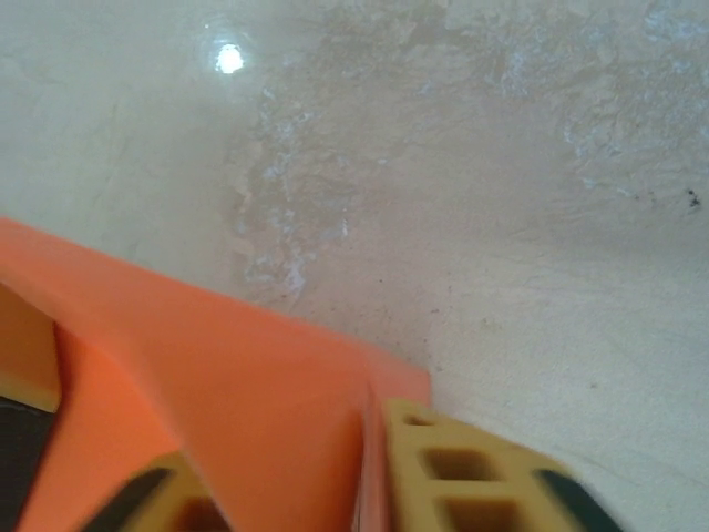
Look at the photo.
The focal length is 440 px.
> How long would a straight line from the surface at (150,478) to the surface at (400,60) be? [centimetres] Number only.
27.1
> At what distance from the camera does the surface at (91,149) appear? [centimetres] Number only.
32.8
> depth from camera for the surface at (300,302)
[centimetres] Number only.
26.4
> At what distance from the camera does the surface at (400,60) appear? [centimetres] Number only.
27.3
